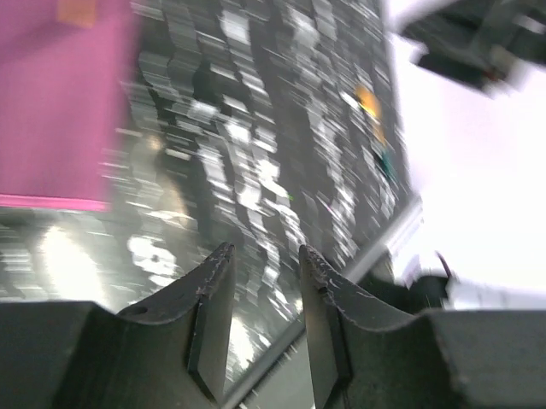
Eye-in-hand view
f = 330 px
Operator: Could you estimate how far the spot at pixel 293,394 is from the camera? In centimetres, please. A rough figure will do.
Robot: The camera is 46 centimetres from the spot at pixel 293,394.
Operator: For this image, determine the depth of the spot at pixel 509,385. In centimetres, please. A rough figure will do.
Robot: Close to 3 centimetres.
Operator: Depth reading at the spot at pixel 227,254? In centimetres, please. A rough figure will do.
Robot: It's about 12 centimetres away.
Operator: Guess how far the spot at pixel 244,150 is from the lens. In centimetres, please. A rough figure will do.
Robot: 37 centimetres from the camera.
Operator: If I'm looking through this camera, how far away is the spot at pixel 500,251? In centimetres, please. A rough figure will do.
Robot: Roughly 74 centimetres.
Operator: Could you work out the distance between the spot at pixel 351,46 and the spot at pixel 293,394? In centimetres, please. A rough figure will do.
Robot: Around 52 centimetres.
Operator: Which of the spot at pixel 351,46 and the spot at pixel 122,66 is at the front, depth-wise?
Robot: The spot at pixel 122,66.
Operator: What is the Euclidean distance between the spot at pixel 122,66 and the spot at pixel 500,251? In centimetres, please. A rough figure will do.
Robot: It comes to 82 centimetres.
